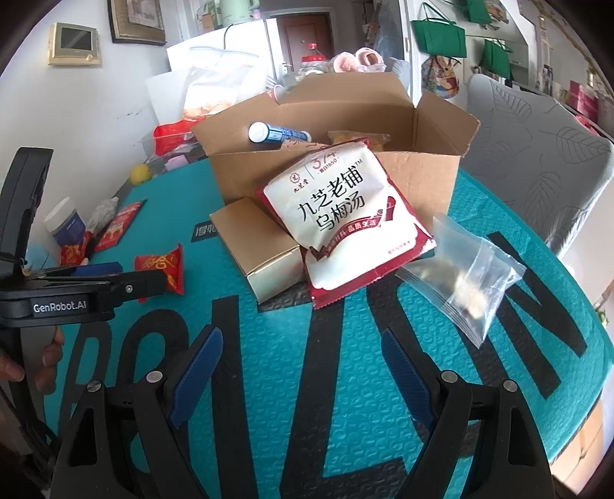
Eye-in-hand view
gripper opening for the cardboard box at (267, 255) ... 4.4cm
